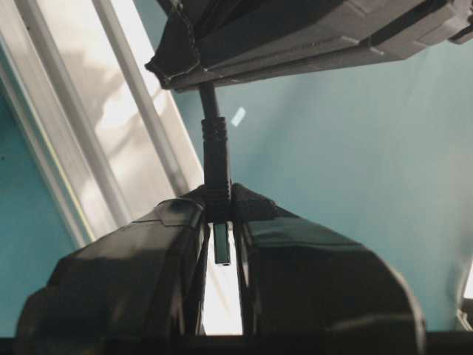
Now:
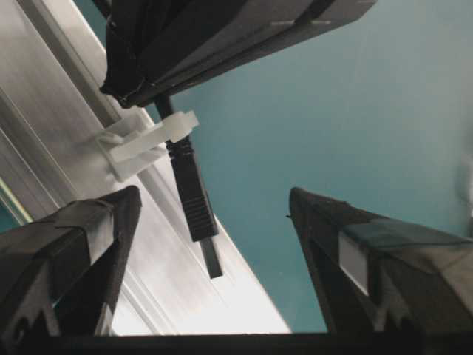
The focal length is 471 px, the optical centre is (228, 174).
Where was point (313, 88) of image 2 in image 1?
[339, 179]
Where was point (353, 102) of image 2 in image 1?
[369, 195]
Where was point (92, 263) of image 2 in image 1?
on the gripper
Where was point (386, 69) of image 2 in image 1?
[400, 169]
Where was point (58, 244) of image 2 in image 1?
on the gripper
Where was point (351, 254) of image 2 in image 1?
on the gripper
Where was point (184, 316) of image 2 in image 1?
out of view
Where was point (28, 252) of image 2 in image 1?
on the gripper
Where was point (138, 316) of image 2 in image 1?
out of view
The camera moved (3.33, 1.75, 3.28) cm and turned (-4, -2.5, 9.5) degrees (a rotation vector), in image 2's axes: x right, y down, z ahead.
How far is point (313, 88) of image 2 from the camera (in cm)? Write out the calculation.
In image 1: (339, 179)
Lens distortion: small
With the camera's turn undone = (339, 179) rotated by (4, 2.5, -9.5) degrees = (358, 126)
Disparity in x = 358 - 313 = 45 px
Pixels from centre = 358 - 228 = 130 px
Depth = (focal length * move right - pixels from centre * move ahead) / disparity = (471 * 3.33 - 130 * 3.28) / 45 = (1568.43 - 426.4) / 45 = 1142.03 / 45 = 25.4 cm
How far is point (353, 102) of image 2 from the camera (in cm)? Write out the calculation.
In image 1: (369, 195)
Lens distortion: small
With the camera's turn undone = (369, 195) rotated by (4, 2.5, -9.5) degrees = (391, 137)
Disparity in x = 391 - 353 = 38 px
Pixels from centre = 391 - 228 = 163 px
Depth = (focal length * move right - pixels from centre * move ahead) / disparity = (471 * 3.33 - 163 * 3.28) / 38 = (1568.43 - 534.64) / 38 = 1033.79 / 38 = 27.2 cm
